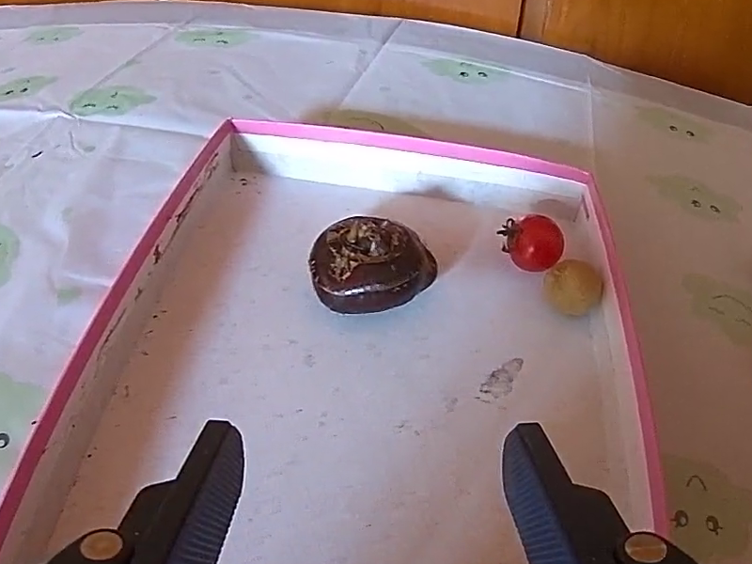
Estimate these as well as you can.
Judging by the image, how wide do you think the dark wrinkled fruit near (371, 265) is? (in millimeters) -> 48mm
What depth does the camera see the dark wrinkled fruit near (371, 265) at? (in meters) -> 0.216m
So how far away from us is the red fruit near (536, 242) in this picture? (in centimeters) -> 24.1cm
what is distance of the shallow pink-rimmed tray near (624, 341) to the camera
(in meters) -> 0.197m
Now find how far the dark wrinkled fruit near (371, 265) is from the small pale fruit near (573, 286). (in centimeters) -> 8.4cm
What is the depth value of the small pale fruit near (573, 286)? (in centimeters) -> 22.7cm
